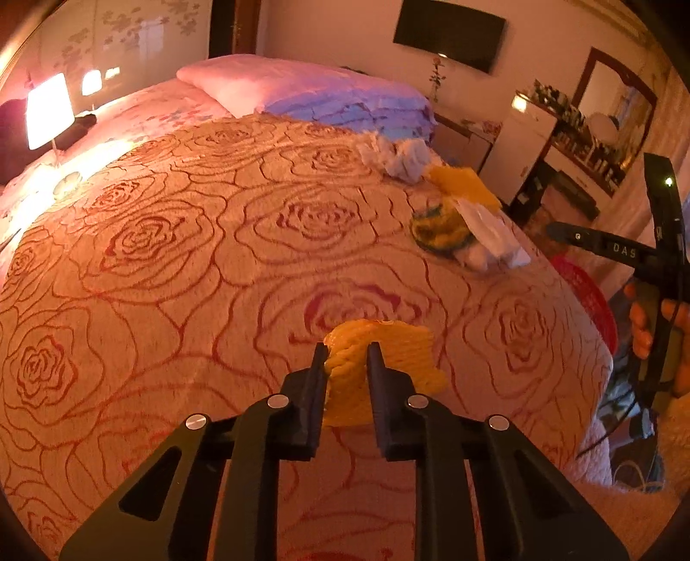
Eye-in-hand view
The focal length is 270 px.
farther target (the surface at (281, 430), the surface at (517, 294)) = surface at (517, 294)
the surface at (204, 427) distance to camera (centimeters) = 6.2
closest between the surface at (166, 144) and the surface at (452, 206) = surface at (452, 206)
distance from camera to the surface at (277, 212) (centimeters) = 20.6
